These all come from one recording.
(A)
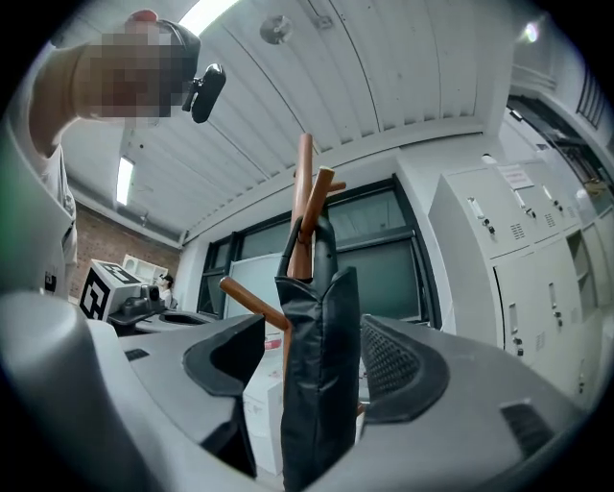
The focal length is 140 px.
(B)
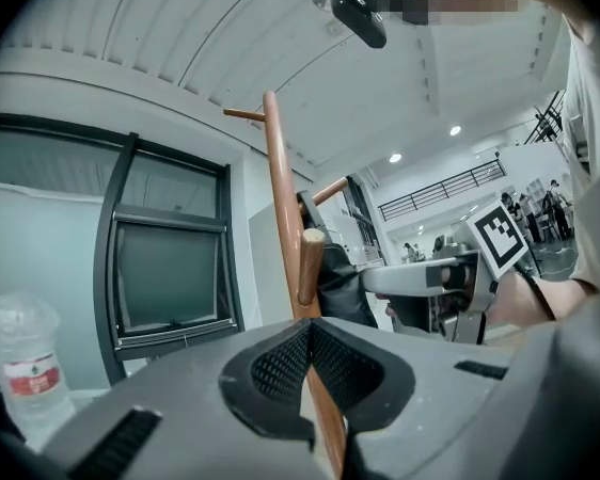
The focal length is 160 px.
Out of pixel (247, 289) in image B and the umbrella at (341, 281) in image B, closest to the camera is the umbrella at (341, 281) in image B.
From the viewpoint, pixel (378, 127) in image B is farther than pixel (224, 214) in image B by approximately 10.5 in.
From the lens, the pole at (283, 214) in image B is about 7.7 in away.
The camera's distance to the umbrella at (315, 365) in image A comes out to 3.7 in.
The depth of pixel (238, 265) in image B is 49.3 in.
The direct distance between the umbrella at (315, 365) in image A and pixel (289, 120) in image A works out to 67.1 in.
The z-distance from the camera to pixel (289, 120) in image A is 46.0 in.
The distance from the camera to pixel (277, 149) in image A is 57.7 in.
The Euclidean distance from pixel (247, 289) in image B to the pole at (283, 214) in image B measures 43.7 in.
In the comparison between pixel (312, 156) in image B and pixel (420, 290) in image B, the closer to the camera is pixel (420, 290) in image B.
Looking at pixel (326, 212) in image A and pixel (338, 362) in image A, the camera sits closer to pixel (338, 362) in image A.
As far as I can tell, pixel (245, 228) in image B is 48.1 in from the camera.
